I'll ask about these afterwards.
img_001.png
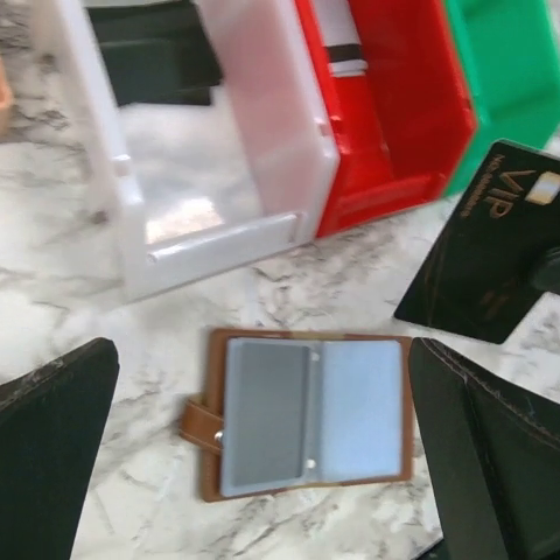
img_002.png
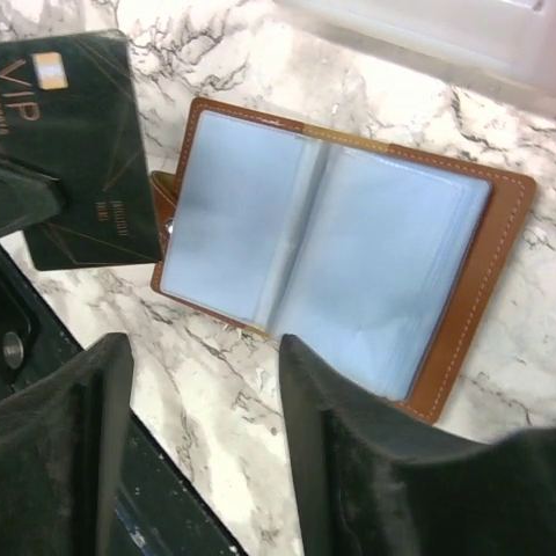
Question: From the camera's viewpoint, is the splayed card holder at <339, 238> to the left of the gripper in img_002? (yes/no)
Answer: no

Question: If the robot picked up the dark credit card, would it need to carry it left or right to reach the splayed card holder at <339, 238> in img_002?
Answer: right

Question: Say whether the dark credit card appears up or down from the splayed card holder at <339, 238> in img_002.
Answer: up

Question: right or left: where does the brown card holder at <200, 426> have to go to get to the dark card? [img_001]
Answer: right

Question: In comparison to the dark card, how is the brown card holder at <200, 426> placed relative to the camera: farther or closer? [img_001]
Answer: farther

